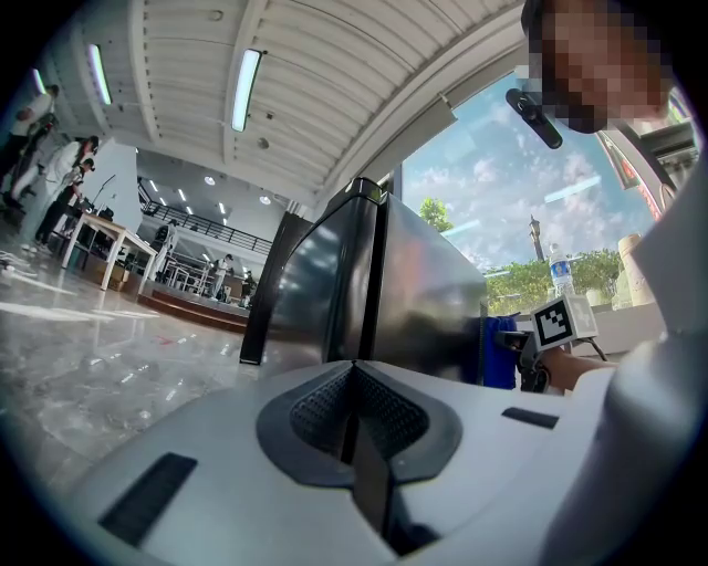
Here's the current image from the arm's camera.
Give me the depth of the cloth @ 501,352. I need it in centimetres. approximately 25.9 centimetres
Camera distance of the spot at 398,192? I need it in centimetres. approximately 153.3 centimetres
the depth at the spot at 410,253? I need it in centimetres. approximately 17.9 centimetres
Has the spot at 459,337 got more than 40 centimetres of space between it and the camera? no
